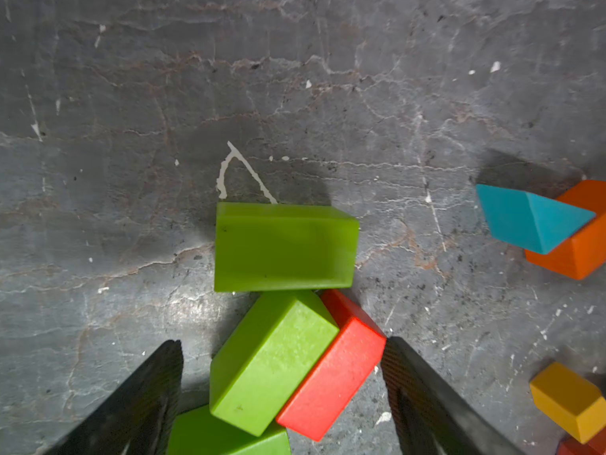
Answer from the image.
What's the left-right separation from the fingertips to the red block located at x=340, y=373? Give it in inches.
1 inch to the right

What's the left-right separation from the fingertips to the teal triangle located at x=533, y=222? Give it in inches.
5 inches to the right

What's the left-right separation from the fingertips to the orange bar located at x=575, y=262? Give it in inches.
7 inches to the right

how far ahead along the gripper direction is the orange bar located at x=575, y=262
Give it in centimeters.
6 centimeters

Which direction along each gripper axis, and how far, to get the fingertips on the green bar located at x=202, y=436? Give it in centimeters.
4 centimeters to the left, 6 centimeters down, 1 centimeter forward

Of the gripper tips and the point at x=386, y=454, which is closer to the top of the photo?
the gripper tips

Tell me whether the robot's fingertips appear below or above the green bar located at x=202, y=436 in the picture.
above

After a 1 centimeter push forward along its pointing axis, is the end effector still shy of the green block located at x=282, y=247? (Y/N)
Y

